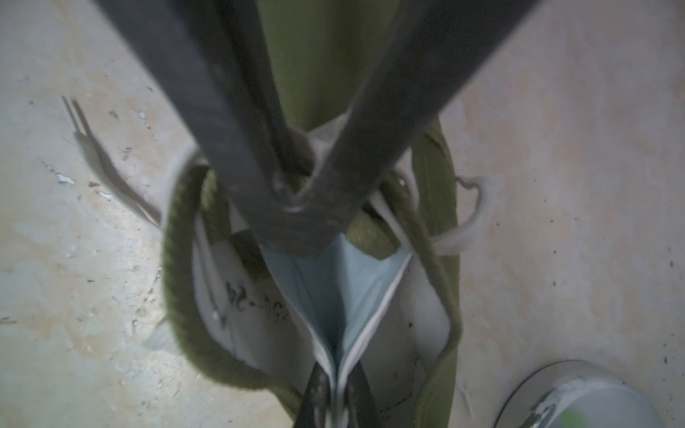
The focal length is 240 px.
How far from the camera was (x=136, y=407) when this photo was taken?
14.0cm

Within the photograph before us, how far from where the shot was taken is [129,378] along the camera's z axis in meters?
0.140

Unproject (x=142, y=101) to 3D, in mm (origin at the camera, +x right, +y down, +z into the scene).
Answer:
(-116, -69, 142)

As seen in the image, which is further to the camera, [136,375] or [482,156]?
[482,156]

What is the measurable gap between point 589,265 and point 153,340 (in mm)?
320

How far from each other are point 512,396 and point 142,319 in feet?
0.853

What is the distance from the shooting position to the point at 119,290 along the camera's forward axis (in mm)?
139

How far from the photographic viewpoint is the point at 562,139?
7.57 inches

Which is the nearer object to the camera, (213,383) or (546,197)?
(213,383)

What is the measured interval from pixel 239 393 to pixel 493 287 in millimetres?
189

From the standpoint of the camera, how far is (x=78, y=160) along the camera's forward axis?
0.137 meters

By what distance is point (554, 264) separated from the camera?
0.190m

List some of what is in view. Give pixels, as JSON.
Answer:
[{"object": "pale blue insole", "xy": [333, 293]}]

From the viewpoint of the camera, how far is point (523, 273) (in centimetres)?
18.5

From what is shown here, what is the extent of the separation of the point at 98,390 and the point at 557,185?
33.7 centimetres

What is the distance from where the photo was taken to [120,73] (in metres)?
0.141

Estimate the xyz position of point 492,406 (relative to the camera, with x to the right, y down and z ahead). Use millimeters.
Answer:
(115, 126, 180)
